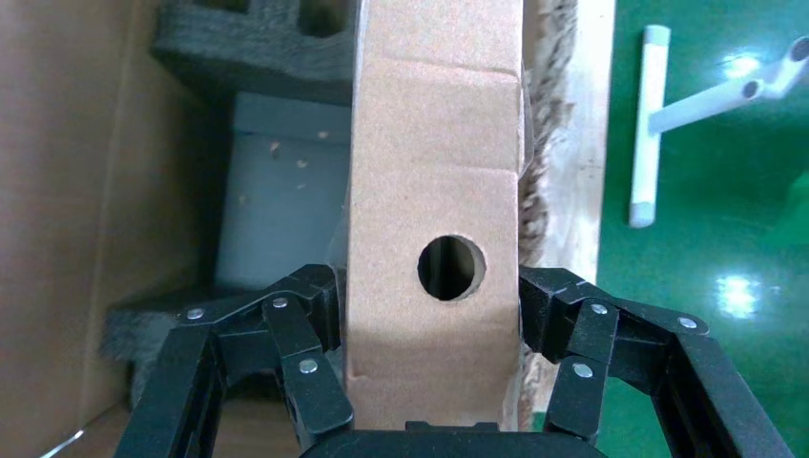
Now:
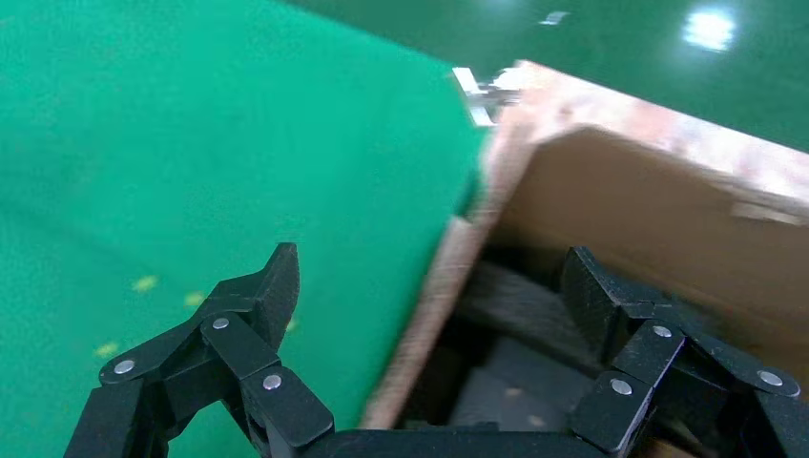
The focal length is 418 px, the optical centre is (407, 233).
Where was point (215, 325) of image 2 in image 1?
on the gripper
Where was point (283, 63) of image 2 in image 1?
out of view
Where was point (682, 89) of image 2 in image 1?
out of view
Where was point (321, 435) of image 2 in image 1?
on the gripper
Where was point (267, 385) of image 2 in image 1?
on the gripper
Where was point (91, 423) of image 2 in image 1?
on the gripper
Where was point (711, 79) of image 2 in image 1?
out of view
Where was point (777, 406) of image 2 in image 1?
on the gripper
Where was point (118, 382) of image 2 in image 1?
on the gripper
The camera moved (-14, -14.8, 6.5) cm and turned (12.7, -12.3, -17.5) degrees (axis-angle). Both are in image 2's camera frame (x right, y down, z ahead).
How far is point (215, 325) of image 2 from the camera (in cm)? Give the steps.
In image 1: it moves with the camera, so can't triangulate
Depth by eye ≈ 9.9 cm
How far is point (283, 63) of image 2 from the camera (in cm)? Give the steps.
In image 1: out of view, so can't triangulate
Depth by eye ≈ 41.4 cm
